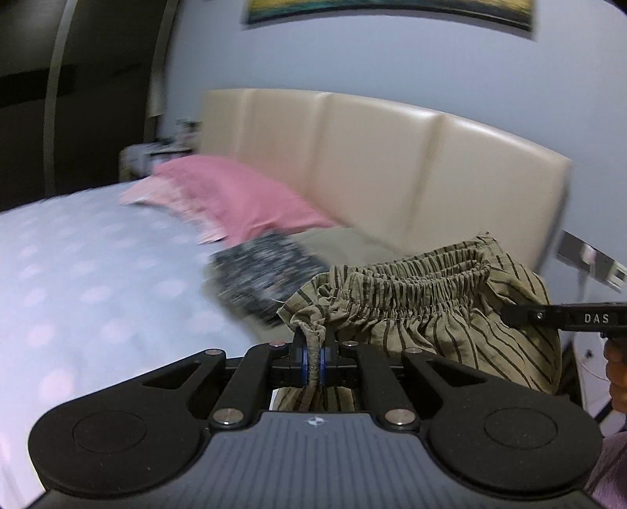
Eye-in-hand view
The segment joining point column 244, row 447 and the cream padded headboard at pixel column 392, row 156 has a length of 99 centimeters.
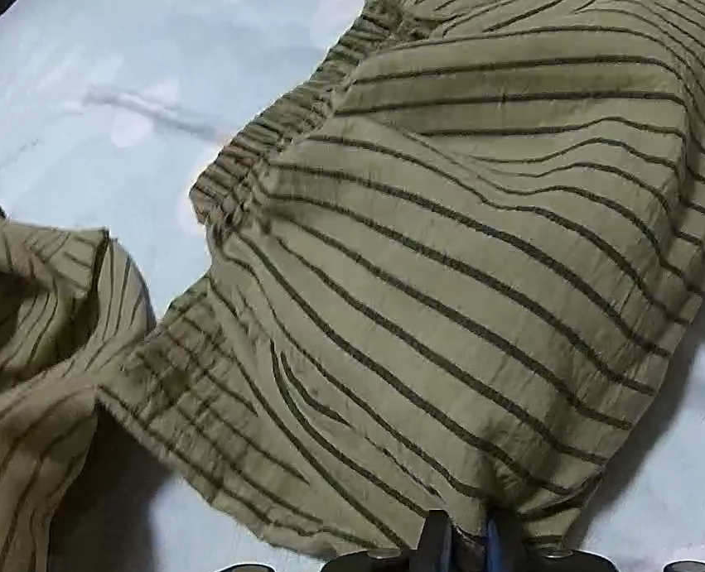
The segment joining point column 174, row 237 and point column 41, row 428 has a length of 15 centimeters.
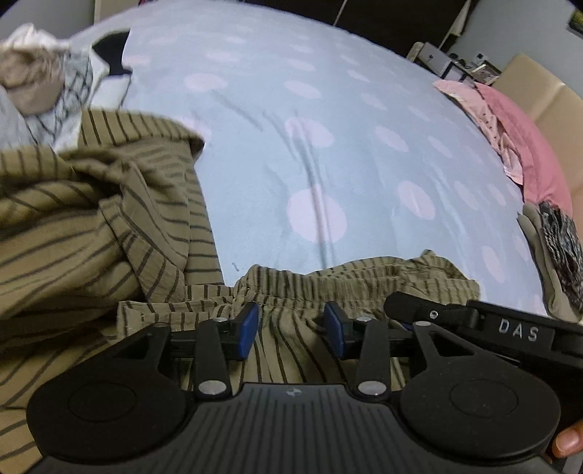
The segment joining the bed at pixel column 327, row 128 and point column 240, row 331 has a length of 35 centimeters.
